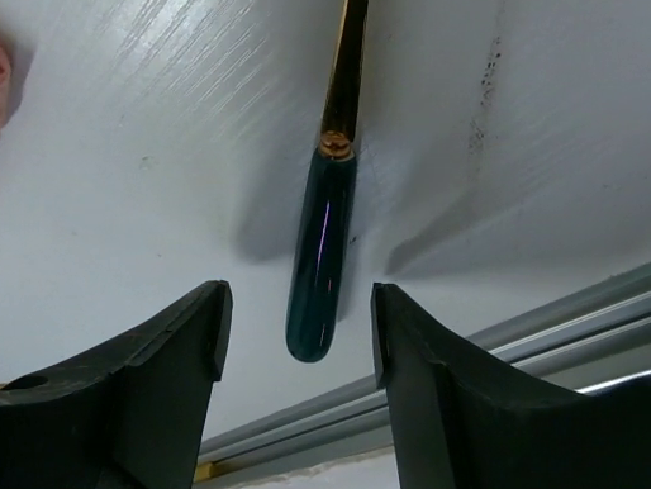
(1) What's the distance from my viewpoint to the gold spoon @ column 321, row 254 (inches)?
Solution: 5.5 in.
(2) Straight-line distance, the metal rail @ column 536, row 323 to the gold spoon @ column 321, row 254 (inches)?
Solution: That's roughly 3.1 in.
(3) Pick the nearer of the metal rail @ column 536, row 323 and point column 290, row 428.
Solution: The metal rail @ column 536, row 323 sits closer.
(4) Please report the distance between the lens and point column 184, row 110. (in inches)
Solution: About 4.8 in.
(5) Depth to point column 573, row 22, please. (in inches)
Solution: Around 3.7 in.
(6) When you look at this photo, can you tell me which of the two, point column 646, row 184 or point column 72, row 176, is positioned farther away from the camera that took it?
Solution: That would be point column 72, row 176.
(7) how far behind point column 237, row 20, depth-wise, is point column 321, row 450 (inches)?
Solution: Roughly 6.4 in farther from the camera.
